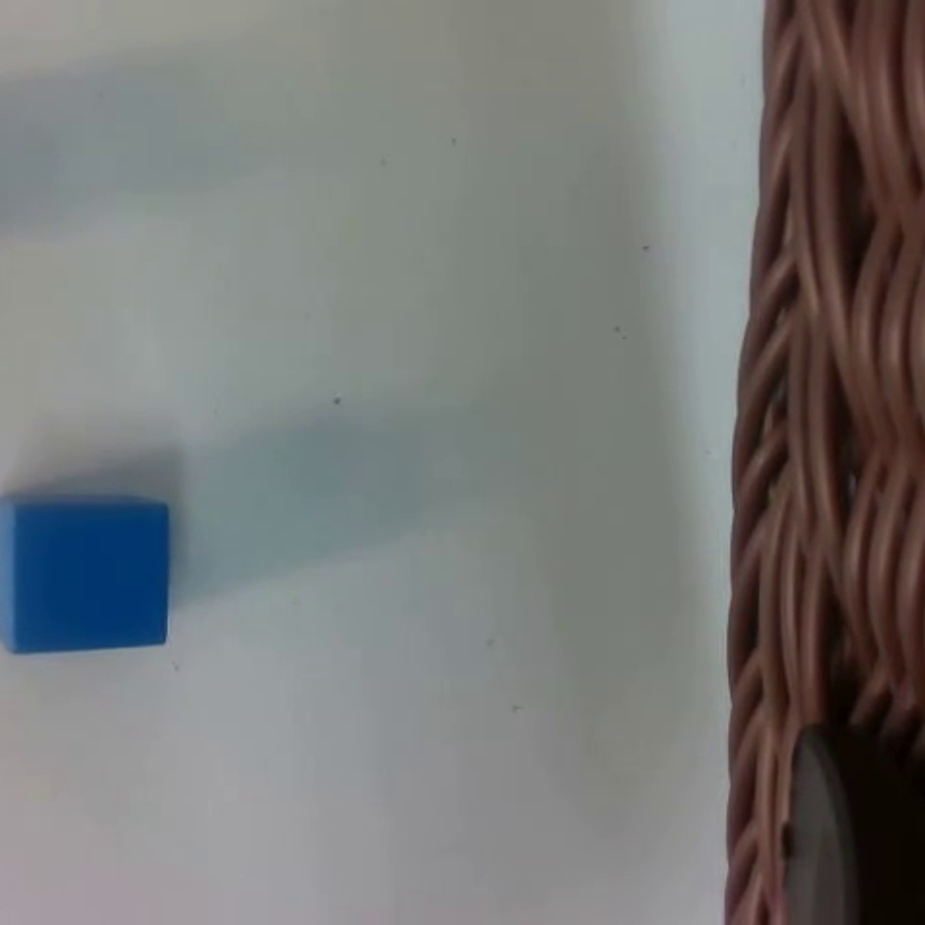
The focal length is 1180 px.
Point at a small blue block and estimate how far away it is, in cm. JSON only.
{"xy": [79, 559], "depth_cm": 22.6}
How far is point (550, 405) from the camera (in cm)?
30.7
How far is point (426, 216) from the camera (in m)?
0.290
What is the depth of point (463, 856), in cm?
29.7
